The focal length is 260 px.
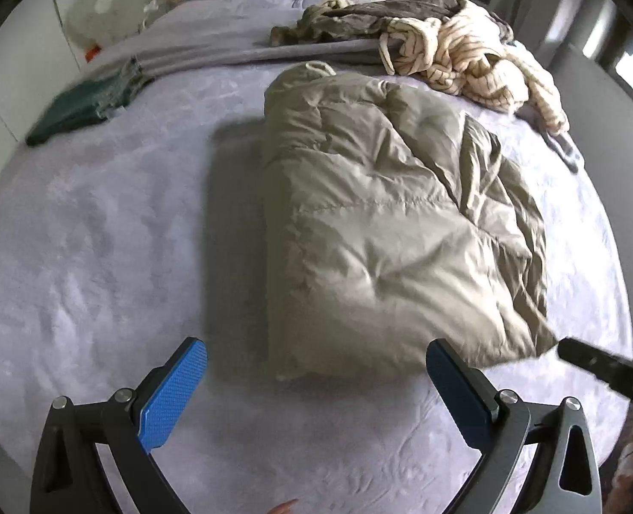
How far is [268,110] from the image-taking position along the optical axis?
27.5 centimetres

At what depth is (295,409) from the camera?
0.210m

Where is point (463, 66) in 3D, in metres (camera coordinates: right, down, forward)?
(0.325, -0.425, 0.411)

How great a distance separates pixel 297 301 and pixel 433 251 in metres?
0.105

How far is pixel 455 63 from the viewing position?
1.356 feet

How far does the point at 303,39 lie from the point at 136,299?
1.903 feet

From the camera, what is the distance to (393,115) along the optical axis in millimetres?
221

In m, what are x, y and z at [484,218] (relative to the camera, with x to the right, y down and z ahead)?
(0.147, -0.034, 0.197)

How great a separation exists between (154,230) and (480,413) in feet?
1.072

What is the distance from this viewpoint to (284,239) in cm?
20.0

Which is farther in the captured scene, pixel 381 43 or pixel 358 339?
pixel 381 43

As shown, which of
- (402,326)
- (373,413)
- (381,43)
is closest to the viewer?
(402,326)

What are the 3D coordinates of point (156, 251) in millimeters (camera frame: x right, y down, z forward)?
(-178, -7, 259)

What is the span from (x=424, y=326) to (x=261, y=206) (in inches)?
8.33

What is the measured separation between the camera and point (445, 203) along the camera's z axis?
19.8cm

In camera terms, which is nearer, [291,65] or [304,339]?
[304,339]

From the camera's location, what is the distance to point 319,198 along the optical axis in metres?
0.199

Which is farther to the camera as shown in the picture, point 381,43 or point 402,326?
point 381,43

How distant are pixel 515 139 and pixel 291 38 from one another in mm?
534

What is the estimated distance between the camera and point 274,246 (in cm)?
20.7

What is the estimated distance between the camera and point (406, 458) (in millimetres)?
183

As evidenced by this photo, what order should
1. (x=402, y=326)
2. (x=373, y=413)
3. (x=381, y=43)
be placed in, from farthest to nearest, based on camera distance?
(x=381, y=43) → (x=373, y=413) → (x=402, y=326)

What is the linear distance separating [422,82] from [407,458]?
682 millimetres
